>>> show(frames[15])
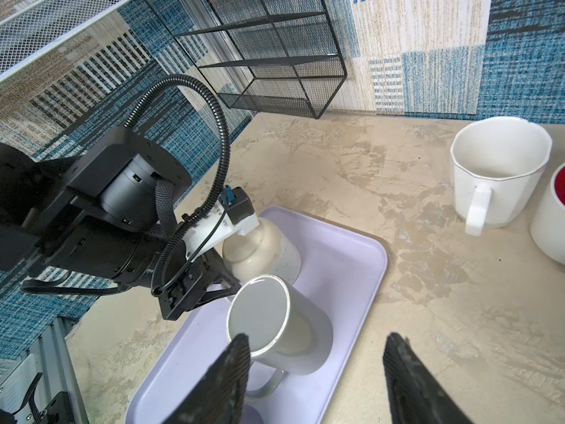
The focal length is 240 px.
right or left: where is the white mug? right
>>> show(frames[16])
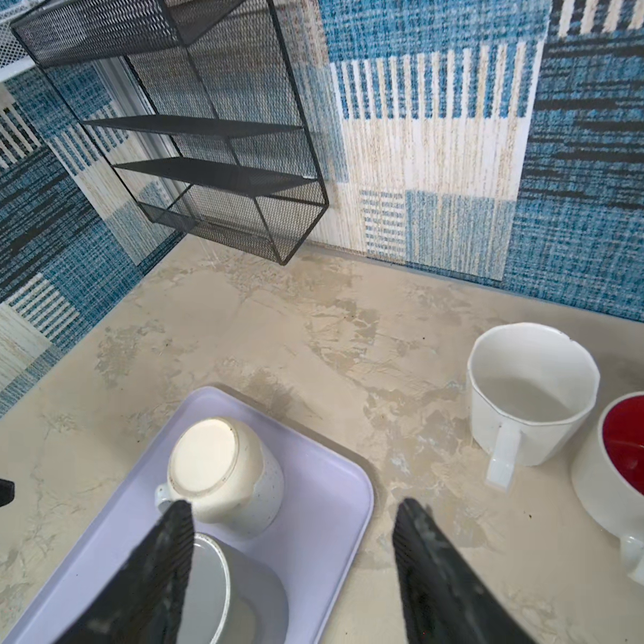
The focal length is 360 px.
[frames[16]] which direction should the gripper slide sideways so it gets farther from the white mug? right
